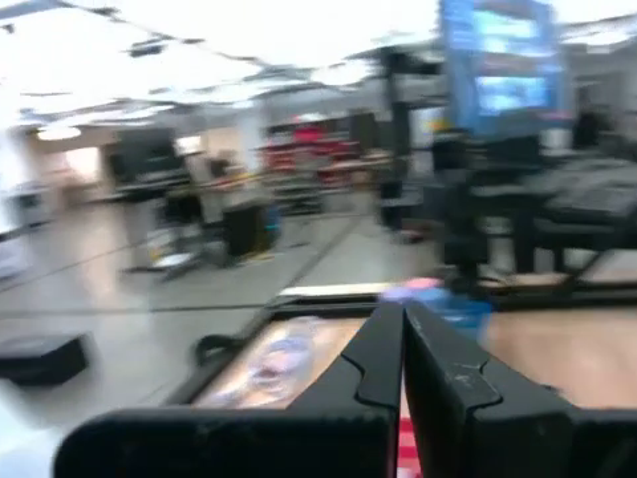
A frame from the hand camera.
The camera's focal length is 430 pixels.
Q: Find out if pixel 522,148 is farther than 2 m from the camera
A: Nope
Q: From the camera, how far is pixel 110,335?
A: Roughly 319.5 cm from the viewpoint.
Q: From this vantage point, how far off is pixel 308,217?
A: Estimated at 578.7 cm.
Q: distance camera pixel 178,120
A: Looks like 542.9 cm.
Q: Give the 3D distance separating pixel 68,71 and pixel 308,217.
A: Looks like 325.0 cm.
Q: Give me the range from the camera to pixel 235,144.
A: Approximately 545.4 cm.
